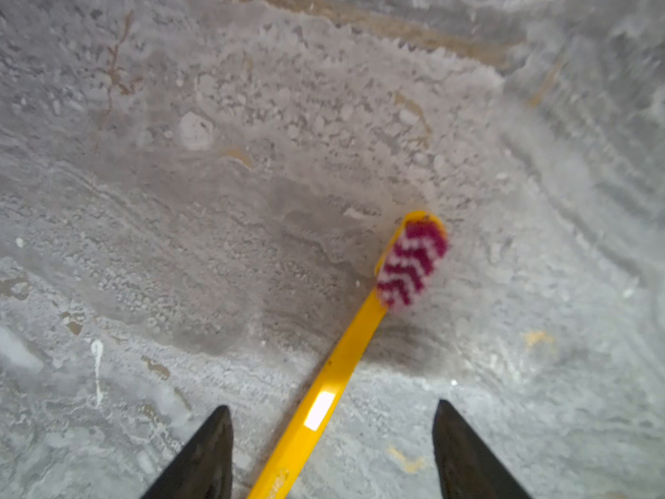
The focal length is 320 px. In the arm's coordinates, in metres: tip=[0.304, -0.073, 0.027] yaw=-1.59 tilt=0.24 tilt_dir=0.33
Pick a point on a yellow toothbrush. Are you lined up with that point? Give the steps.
Yellow toothbrush: pixel (349, 353)
Spot straight below the gripper: (335, 392)
Error right in the image ≈ 0.005 m
Error up in the image ≈ 0.013 m
Image right, in the arm's axes = (cos(yaw), sin(yaw)) = (cos(-1.59), sin(-1.59)) = (-0.019, -1.000)
Image up, in the arm's axes = (-sin(yaw), cos(yaw)) = (1.000, -0.019)
Move = error right · image right + error up · image up = 0.005 · (-0.019, -1.000) + 0.013 · (1.000, -0.019) = (0.013, -0.005) m
Target = tip + move = (0.304, -0.073) + (0.013, -0.005) = (0.317, -0.078) m
Distance to move = √(0.013² + (-0.005)²) = 0.014 m
Lined up (within 0.02 m)? 0.014 < 0.02, so yes
